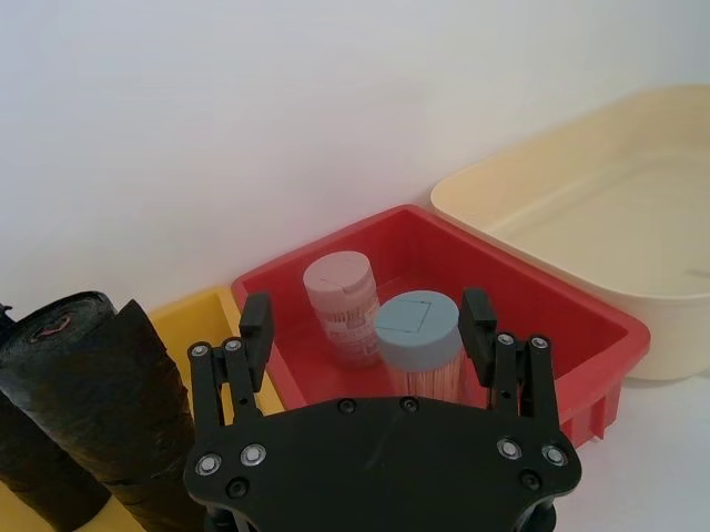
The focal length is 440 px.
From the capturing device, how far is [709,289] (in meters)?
0.356

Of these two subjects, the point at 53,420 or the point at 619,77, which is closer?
the point at 53,420

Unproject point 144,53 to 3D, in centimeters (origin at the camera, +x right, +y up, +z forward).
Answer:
(-14.2, 14.5, 29.3)

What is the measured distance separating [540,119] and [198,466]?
0.483 metres

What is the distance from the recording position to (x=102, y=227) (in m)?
0.313

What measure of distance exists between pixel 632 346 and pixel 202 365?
21.4 centimetres

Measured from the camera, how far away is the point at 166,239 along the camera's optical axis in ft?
1.105

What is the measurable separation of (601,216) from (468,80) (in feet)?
0.709

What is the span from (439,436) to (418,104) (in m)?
0.353

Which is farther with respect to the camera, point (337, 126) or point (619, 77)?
point (619, 77)

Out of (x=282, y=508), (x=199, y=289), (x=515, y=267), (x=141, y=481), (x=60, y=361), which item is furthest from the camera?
(x=199, y=289)

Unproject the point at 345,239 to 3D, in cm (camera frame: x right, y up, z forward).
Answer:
(-0.8, 2.6, 40.2)

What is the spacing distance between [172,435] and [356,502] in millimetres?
143

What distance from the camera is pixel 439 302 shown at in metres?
0.265

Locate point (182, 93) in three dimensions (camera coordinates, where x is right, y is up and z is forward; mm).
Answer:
(-123, 125, 311)

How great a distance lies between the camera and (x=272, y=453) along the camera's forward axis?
10.5 cm

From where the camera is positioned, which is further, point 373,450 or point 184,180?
point 184,180

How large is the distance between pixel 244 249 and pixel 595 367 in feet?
0.887

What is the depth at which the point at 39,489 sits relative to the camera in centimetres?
25.5

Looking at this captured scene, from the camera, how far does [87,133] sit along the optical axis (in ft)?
0.953

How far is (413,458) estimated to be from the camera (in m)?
0.103

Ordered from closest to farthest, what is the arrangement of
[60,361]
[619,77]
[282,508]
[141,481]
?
[282,508] → [60,361] → [141,481] → [619,77]

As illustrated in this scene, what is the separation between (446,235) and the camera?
1.227ft
